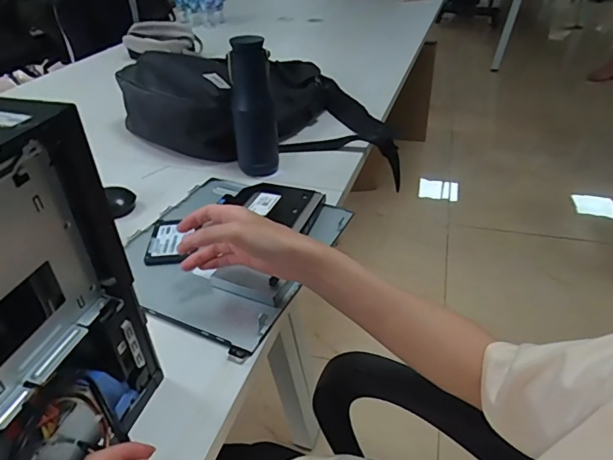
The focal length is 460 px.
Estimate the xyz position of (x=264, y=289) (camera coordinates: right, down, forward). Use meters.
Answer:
(-0.052, 0.073, 0.564)

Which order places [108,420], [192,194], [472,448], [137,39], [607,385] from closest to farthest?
[607,385]
[108,420]
[472,448]
[192,194]
[137,39]

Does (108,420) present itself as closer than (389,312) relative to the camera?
Yes

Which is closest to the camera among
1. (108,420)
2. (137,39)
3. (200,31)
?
(108,420)

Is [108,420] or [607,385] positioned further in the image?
[108,420]

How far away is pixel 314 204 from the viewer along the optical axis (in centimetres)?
72.2

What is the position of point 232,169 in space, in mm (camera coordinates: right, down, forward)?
(-131, -108, 818)

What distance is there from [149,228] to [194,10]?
1549 mm

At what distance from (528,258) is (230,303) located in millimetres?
1426

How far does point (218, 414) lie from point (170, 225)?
318mm

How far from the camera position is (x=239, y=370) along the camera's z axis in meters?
0.48

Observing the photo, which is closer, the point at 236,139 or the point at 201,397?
the point at 201,397

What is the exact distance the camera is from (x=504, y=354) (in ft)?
1.48

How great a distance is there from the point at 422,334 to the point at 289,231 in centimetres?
17.5

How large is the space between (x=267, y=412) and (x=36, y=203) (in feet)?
3.38

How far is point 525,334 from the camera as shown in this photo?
1.61 m

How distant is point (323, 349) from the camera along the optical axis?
1.39 m

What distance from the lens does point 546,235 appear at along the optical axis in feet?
6.00

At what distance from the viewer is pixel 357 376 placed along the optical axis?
57.0 centimetres

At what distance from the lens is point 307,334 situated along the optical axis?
1.38 meters

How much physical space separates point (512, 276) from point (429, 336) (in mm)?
1278

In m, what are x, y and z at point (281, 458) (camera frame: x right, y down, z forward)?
(-0.037, 0.346, 0.697)

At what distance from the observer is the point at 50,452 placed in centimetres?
36.6
